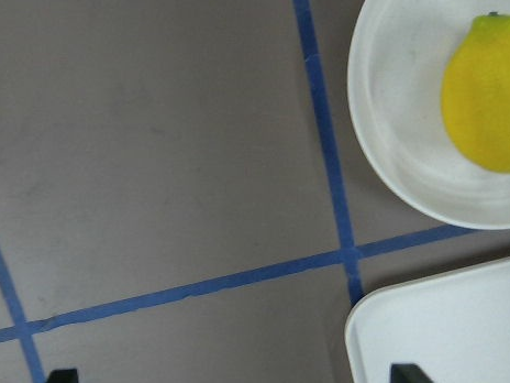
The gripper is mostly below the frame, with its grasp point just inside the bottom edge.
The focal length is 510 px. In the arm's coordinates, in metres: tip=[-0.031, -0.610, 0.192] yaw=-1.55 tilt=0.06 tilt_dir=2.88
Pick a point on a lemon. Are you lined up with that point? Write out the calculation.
Lemon: at (492, 80)
Going straight down, the gripper lands at: (216, 236)
Gap right in the picture ≈ 0.146 m
Gap up in the picture ≈ 0.099 m
Picture right, in the arm's axes = (cos(yaw), sin(yaw)) = (cos(-1.55), sin(-1.55)) = (0.021, -1.000)
Picture up, in the arm's axes = (-sin(yaw), cos(yaw)) = (1.000, 0.021)
Move = gap right · picture right + gap up · picture up = 0.146 · (0.021, -1.000) + 0.099 · (1.000, 0.021) = (0.102, -0.144) m
New position = tip + move = (-0.031, -0.610) + (0.102, -0.144) = (0.071, -0.754) m
Length of the move = √(0.102² + (-0.144)²) = 0.176 m
Lined up (within 0.02 m)? 0.176 ≥ 0.02, so no
